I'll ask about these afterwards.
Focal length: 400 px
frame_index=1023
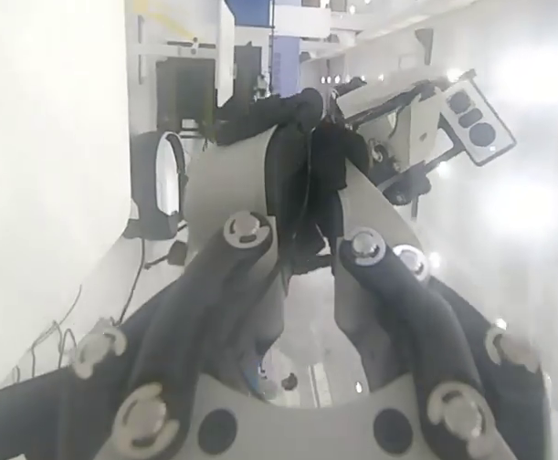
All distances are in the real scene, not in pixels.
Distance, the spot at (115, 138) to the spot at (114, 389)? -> 61.9cm.
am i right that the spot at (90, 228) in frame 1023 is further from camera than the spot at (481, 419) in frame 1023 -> Yes.
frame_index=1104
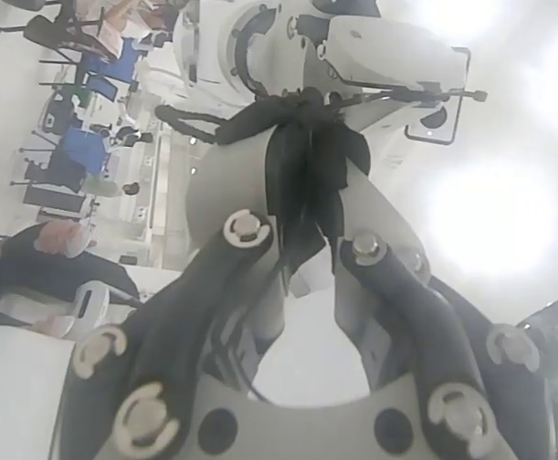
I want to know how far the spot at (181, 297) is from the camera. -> 8.6cm.
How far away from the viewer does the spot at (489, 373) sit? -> 7.8cm.
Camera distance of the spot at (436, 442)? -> 6.7cm.
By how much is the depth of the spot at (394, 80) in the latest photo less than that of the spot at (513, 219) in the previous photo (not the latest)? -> 407.2cm.
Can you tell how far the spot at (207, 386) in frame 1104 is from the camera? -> 7.8cm.
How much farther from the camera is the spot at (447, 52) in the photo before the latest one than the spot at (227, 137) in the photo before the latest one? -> 490.5cm.
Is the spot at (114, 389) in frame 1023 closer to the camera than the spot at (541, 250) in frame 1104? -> Yes.
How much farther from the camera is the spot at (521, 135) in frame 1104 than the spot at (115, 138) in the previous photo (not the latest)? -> 221.9cm.
